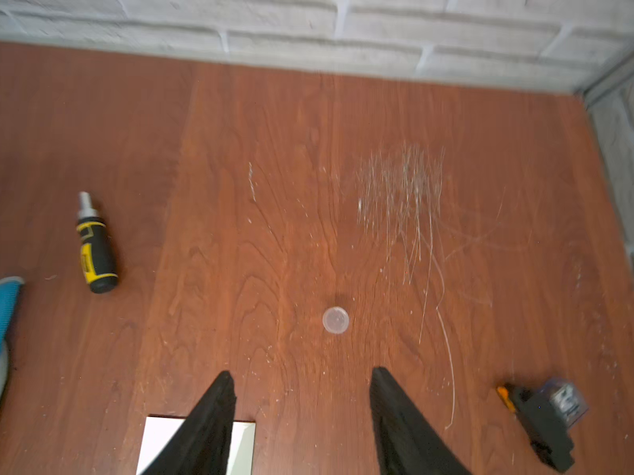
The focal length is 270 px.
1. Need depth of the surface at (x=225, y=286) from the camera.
about 30.8 centimeters
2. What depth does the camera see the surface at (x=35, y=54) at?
about 36.9 centimeters
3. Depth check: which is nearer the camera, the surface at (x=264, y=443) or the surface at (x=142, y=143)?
the surface at (x=264, y=443)
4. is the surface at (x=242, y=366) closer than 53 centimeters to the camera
yes
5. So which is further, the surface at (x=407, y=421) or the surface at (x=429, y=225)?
the surface at (x=429, y=225)
